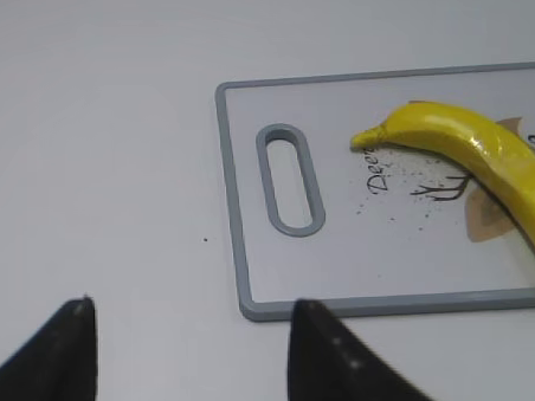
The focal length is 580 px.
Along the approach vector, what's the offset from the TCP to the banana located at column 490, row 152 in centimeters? 29.0 cm
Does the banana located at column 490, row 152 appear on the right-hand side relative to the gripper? Yes
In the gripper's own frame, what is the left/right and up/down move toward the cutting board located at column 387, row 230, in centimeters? Right 13.9 cm and down 9.6 cm
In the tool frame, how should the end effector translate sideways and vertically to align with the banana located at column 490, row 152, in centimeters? Right 21.0 cm and down 4.6 cm
